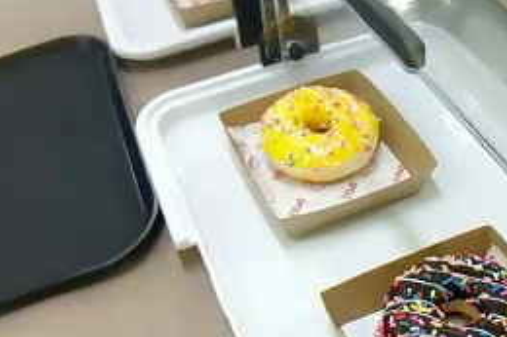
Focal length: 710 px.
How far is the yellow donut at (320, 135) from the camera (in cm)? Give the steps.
Real size ≈ 9.0 cm
Opposite edges: (262, 134), (377, 134)
Size in the image = 377 - 262 = 115 px
Distance from the camera = focal length × real size / size in the image = 710 × 9.0 / 115 = 55.6 cm
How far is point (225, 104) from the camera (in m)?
0.63
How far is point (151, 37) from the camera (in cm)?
72.2
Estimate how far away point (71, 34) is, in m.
0.75
